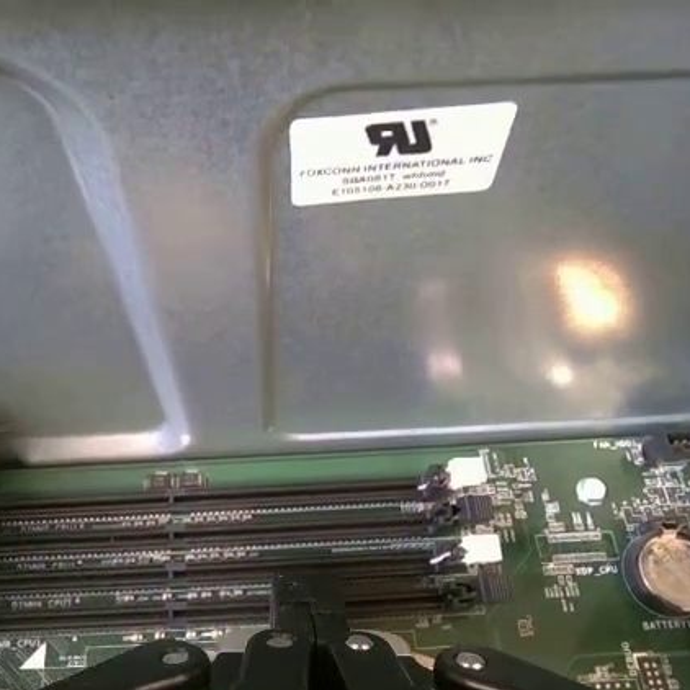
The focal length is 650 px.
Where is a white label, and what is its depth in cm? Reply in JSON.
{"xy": [411, 151], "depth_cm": 8.9}
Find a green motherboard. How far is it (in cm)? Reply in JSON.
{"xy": [41, 571], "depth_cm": 17.5}
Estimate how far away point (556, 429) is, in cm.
18.5
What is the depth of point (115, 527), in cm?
18.0
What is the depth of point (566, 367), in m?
0.15
